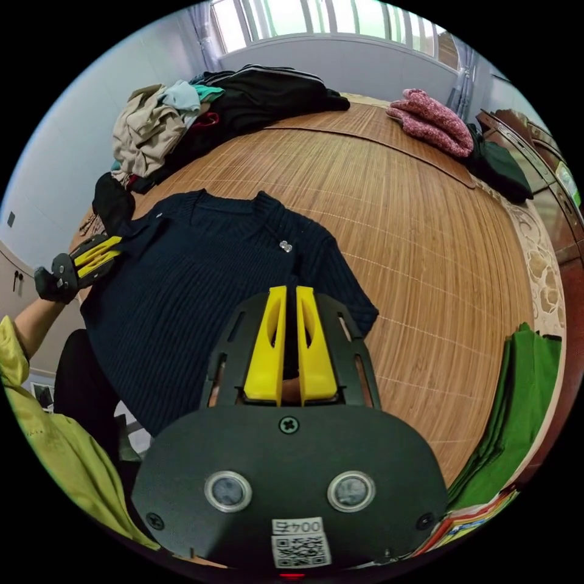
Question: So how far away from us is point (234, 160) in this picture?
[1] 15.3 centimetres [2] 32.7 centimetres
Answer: [2] 32.7 centimetres

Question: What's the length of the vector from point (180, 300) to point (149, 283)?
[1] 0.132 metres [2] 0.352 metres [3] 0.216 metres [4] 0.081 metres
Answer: [4] 0.081 metres

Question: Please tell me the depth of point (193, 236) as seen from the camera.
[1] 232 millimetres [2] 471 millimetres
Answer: [1] 232 millimetres

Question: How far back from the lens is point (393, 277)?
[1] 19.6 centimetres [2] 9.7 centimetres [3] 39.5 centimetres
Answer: [1] 19.6 centimetres

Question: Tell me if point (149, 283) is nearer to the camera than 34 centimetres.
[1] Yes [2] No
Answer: [1] Yes

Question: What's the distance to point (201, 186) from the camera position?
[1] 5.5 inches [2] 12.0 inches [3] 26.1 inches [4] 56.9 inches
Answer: [2] 12.0 inches

